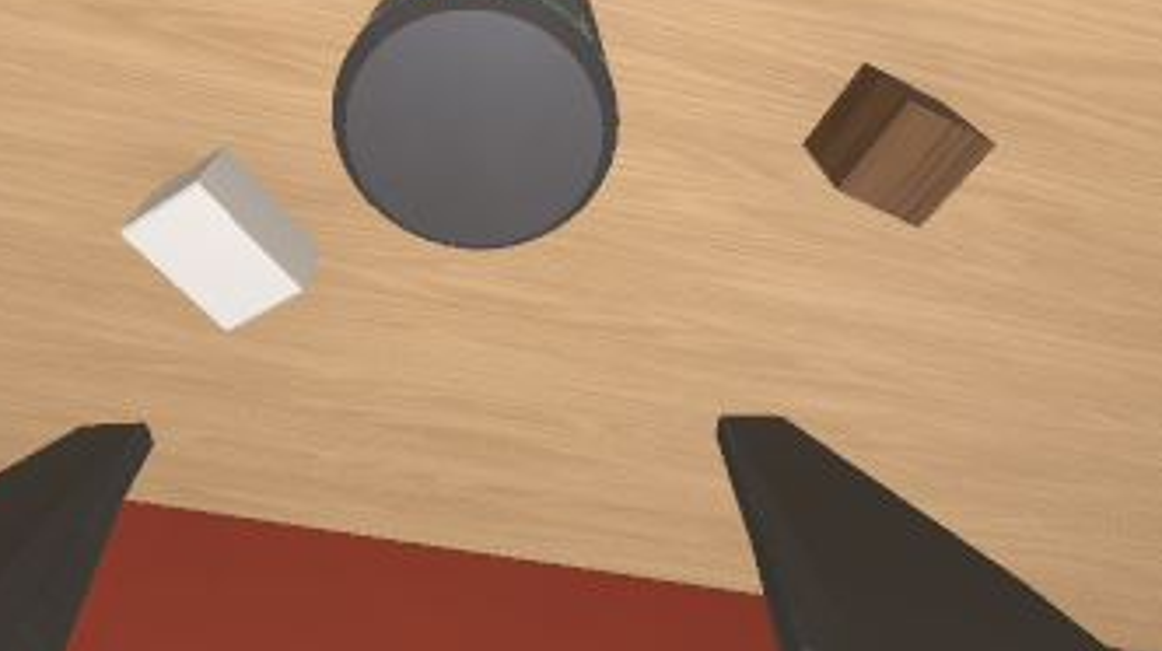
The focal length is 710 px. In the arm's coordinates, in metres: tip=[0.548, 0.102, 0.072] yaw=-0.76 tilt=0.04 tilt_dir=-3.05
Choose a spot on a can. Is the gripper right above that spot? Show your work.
Can: pixel (481, 85)
Going straight down, the gripper lands at: (474, 144)
Offset right in the picture ≈ 0.002 m
Offset up in the picture ≈ 0.014 m
Picture right, in the arm's axes = (cos(yaw), sin(yaw)) = (cos(-0.76), sin(-0.76)) = (0.725, -0.689)
Picture up, in the arm's axes = (-sin(yaw), cos(yaw)) = (0.689, 0.725)
Move = offset right × picture right + offset up × picture up = 0.002 × (0.725, -0.689) + 0.014 × (0.689, 0.725) = (0.011, 0.009) m
New position = tip + move = (0.548, 0.102) + (0.011, 0.009) = (0.559, 0.111) m
Length of the move = √(0.011² + 0.009²) = 0.014 m
Lined up (within 0.02 m)? 0.014 < 0.02, so yes
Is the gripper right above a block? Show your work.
Block: pixel (222, 239)
Going straight down, the gripper lands at: (474, 144)
Offset right in the picture ≈ -0.110 m
Offset up in the picture ≈ -0.084 m
Picture right, in the arm's axes = (cos(yaw), sin(yaw)) = (cos(-0.76), sin(-0.76)) = (0.725, -0.689)
Picture up, in the arm's axes = (-sin(yaw), cos(yaw)) = (0.689, 0.725)
Move = offset right × picture right + offset up × picture up = -0.110 × (0.725, -0.689) + (-0.084) × (0.689, 0.725) = (-0.138, 0.015) m
New position = tip + move = (0.548, 0.102) + (-0.138, 0.015) = (0.410, 0.117) m
Length of the move = √((-0.138)² + 0.015²) = 0.139 m
Lined up (within 0.02 m)? 0.139 ≥ 0.02, so no
